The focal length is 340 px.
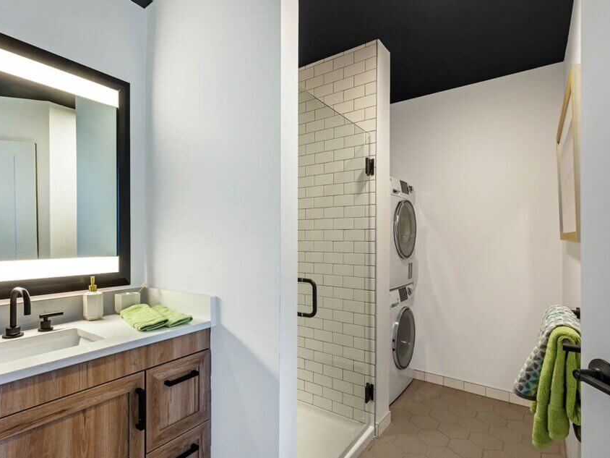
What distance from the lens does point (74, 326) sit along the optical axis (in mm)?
1429

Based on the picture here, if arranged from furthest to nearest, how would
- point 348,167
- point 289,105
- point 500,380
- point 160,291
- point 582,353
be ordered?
point 500,380
point 348,167
point 160,291
point 289,105
point 582,353

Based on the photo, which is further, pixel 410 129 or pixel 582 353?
pixel 410 129

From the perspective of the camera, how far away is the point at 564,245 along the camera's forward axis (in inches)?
99.4

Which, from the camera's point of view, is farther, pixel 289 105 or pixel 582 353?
pixel 289 105

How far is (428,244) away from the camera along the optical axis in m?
3.25

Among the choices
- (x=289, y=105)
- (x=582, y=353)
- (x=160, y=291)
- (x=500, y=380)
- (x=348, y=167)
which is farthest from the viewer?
(x=500, y=380)

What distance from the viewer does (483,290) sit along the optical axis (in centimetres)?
301

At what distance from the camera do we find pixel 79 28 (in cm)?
157

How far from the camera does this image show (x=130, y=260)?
1.77m

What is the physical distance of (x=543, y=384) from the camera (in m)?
1.16

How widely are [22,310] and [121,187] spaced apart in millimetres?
715

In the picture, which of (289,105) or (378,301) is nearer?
(289,105)

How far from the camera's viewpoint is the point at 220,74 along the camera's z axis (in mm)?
1503

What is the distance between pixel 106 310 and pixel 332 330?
135 cm

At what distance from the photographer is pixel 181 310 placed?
161cm

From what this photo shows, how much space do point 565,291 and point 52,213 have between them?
3125 mm

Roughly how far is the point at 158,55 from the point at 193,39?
30 centimetres

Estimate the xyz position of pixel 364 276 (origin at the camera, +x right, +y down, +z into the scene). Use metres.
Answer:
(0.40, 0.32, 2.29)

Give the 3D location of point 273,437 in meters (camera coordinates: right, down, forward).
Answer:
(-0.13, 0.82, 1.32)

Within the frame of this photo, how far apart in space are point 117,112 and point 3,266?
91 cm

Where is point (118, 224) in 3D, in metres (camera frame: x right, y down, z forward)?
(-0.99, -0.02, 1.71)

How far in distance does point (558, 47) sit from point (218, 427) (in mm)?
3273
